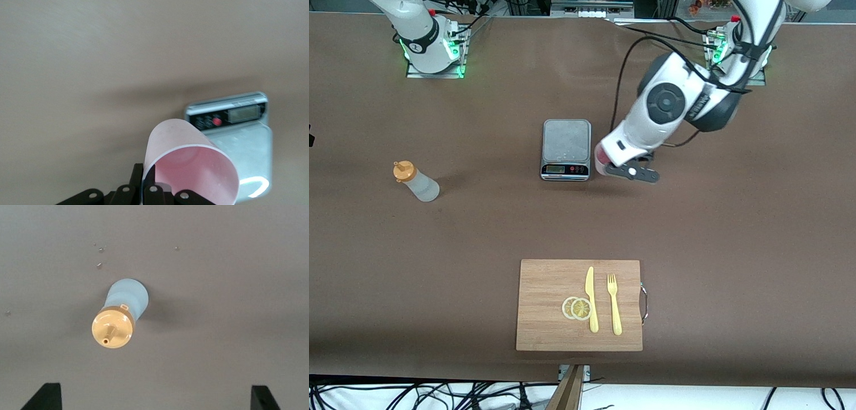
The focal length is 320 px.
Would the hand remain short of the bottle at 119,316 following a 11cm forward move along its axis? Format: JSON
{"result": true}
What is the lateral distance, with direction, from the gripper tips to the bottle at 119,316 (cm)? Format: JSON Use signs: + is right.
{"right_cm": -6.0}
